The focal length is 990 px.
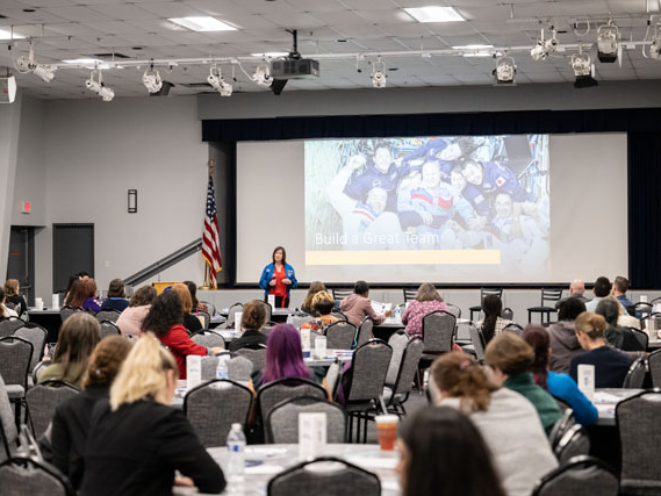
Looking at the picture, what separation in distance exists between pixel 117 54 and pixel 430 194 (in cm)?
668

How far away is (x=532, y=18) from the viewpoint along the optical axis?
43.3 ft

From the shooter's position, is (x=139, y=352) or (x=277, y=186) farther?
(x=277, y=186)

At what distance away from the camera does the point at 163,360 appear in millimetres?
4074

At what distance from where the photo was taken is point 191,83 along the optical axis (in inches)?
721

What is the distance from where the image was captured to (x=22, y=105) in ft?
64.8

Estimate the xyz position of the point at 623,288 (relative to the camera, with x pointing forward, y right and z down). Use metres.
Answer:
(12.81, 3.78, 0.52)

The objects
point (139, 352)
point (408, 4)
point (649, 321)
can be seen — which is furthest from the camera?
point (408, 4)

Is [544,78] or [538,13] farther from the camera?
[544,78]

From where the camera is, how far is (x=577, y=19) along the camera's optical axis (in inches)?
521

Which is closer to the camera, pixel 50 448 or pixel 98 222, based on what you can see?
pixel 50 448

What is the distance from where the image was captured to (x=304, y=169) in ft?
65.3

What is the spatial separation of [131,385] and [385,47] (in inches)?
479

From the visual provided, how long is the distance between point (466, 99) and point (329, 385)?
13.2 meters

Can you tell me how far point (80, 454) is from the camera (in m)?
4.23

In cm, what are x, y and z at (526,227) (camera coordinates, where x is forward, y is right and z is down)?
(1892, 374, -40)

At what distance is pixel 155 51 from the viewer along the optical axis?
50.7 ft

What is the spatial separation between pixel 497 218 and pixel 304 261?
3908 millimetres

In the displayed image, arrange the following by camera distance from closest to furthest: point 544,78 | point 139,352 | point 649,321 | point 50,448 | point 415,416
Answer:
1. point 415,416
2. point 139,352
3. point 50,448
4. point 649,321
5. point 544,78

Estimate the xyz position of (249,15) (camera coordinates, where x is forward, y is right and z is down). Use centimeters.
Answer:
(1302, -107, -305)

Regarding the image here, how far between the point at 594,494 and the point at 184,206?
17063 millimetres

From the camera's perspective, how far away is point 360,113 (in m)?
19.4

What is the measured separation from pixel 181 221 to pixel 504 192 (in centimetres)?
644
